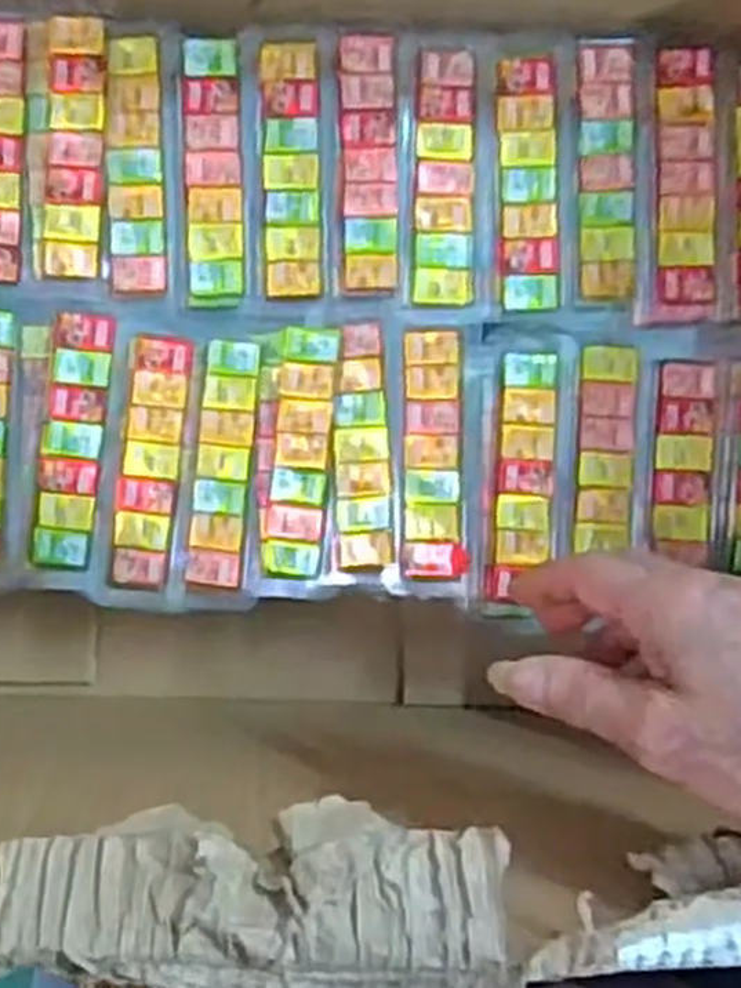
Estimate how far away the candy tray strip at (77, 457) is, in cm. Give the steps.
Opposite edges: (85, 313), (57, 570)
Actual size ≈ 12.2 cm
Size in the image = √((85 − 57)² + (570 − 313)²) = 259 px
Focal length ≈ 1070 px
Distance = focal length × actual size ÷ size in the image = 1070 × 12.2 ÷ 259 = 50.4 cm
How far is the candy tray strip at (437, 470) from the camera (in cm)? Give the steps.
Opposite edges: (434, 329), (433, 581)
Actual size ≈ 12.2 cm
Size in the image = √((434 − 433)² + (581 − 329)²) = 252 px
Distance = focal length × actual size ÷ size in the image = 1070 × 12.2 ÷ 252 = 51.8 cm
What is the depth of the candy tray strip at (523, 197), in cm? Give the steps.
Opposite edges: (527, 53), (528, 311)
Actual size ≈ 12.3 cm
Size in the image = √((528 − 527)² + (311 − 53)²) = 258 px
Distance = focal length × actual size ÷ size in the image = 1070 × 12.3 ÷ 258 = 51.0 cm
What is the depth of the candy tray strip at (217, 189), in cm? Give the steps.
Opposite edges: (208, 37), (217, 307)
Actual size ≈ 12.9 cm
Size in the image = √((217 − 208)² + (307 − 37)²) = 270 px
Distance = focal length × actual size ÷ size in the image = 1070 × 12.9 ÷ 270 = 51.1 cm
